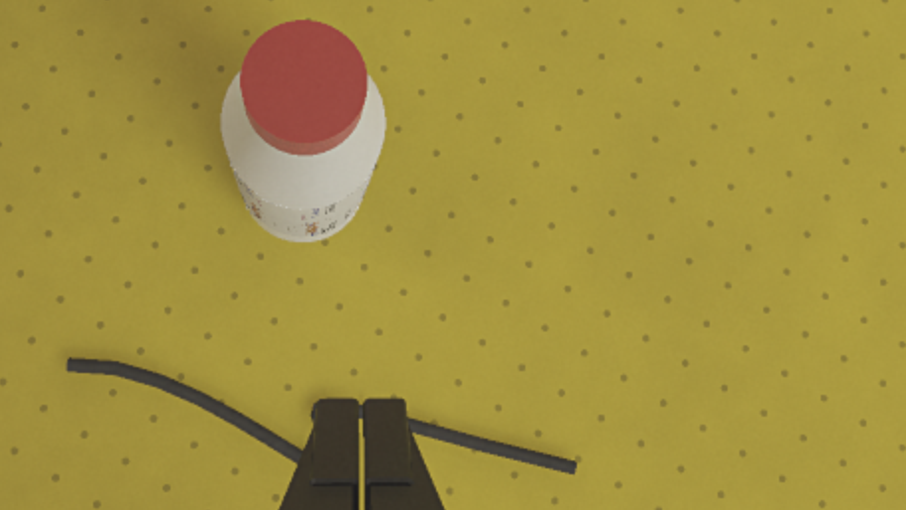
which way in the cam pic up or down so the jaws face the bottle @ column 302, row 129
The gripper, to aim squarely at the bottle @ column 302, row 129, must move in the image up.
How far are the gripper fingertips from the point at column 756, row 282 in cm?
The separation between the fingertips and the point at column 756, row 282 measures 22.7 cm.
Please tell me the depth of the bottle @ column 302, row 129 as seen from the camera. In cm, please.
From where the picture was taken, the bottle @ column 302, row 129 is about 21.0 cm away.
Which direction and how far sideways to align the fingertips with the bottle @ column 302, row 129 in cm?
The left/right gap between the gripper fingers and the bottle @ column 302, row 129 measures 1.3 cm to the left.
